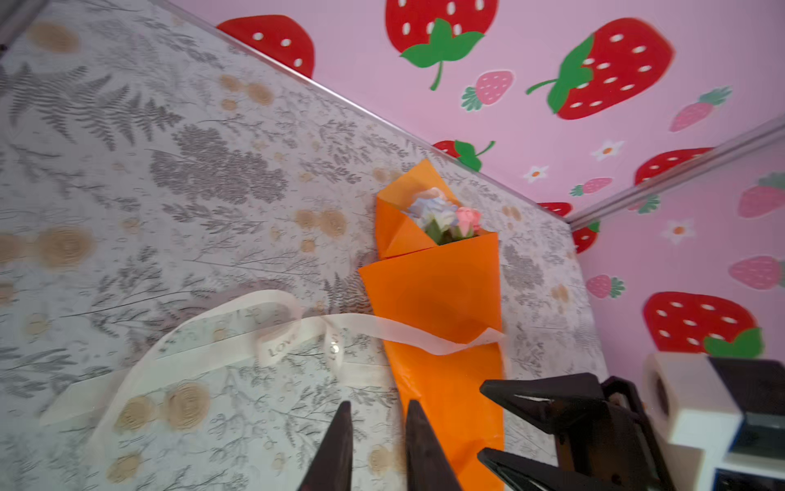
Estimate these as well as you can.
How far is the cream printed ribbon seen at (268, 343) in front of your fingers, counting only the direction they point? About 18.1 cm.
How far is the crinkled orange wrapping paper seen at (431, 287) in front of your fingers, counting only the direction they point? About 29.5 cm.
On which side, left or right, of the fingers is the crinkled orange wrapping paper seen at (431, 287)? I'm going with right.
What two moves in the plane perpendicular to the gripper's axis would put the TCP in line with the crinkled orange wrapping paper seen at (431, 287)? Aligning the claw with the crinkled orange wrapping paper seen at (431, 287) in the end effector's frame takes 8.2 cm right and 14.0 cm down.
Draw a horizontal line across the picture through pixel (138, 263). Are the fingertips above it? No.
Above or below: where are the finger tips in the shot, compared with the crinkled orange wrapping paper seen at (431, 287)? In the shot, the finger tips are below the crinkled orange wrapping paper seen at (431, 287).
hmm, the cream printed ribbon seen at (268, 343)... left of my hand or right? It's left for the cream printed ribbon seen at (268, 343).
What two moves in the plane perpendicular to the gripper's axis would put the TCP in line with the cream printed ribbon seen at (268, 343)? The alignment correction needed for the cream printed ribbon seen at (268, 343) in the gripper frame is 12.7 cm left and 13.6 cm down.
